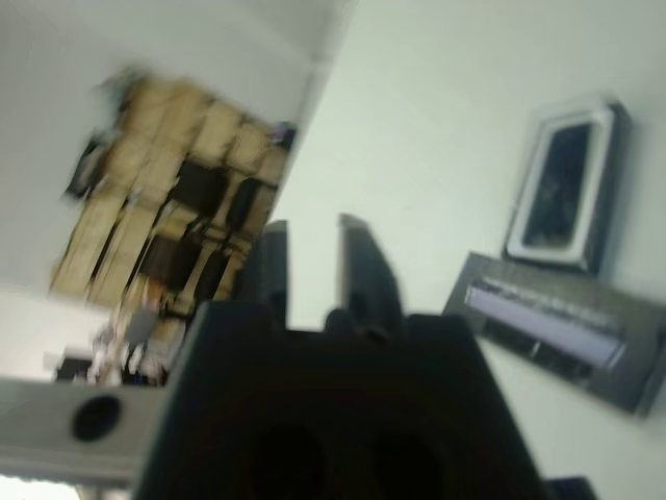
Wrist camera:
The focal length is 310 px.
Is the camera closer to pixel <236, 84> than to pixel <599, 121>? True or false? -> false
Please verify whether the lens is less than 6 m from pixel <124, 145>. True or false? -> true
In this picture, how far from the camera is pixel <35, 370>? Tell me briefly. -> Depth: 3.07 m.
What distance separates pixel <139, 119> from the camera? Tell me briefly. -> 2.71 m, roughly.
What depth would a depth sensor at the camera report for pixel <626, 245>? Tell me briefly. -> Close to 0.17 m.
